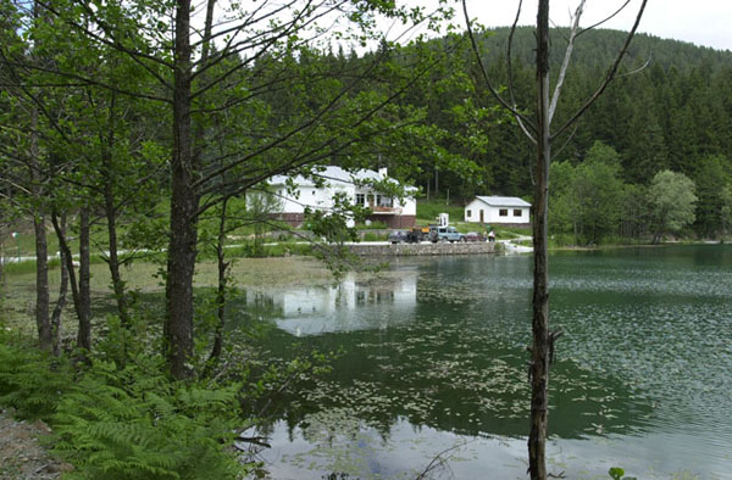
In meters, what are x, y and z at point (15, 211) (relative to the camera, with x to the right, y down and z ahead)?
(-3.79, -0.31, 6.13)

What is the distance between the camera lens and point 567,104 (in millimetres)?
69750

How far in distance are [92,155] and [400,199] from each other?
3.00m

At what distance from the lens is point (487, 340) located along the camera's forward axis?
14703 mm

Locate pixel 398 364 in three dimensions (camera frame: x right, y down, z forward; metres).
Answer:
(0.68, 2.65, 12.03)

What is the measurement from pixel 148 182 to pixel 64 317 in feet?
40.7

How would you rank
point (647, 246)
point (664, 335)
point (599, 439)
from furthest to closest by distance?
1. point (647, 246)
2. point (664, 335)
3. point (599, 439)

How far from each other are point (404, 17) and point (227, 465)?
3888 millimetres

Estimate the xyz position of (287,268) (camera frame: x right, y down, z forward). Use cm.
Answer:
(-450, 164, 3250)

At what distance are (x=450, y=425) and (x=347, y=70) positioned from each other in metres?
5.81

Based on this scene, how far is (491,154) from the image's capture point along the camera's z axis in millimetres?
72500

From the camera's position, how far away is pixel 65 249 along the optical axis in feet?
23.2

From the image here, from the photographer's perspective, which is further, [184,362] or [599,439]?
[599,439]

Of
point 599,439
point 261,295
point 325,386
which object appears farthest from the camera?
point 261,295

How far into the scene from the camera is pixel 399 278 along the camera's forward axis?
28.8m

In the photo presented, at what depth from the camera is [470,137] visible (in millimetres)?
5199

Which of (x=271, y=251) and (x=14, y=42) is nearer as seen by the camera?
(x=14, y=42)

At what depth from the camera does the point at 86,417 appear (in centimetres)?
521

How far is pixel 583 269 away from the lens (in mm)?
34625

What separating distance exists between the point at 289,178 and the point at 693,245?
6857cm

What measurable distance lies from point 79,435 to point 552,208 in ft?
196

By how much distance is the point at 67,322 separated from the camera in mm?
15469

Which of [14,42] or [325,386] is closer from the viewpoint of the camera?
[14,42]
